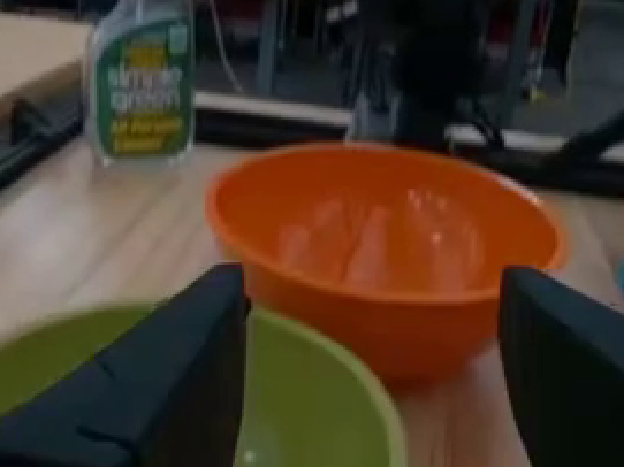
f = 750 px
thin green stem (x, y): not in the image
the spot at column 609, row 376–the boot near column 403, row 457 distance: not in view
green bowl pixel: column 268, row 422
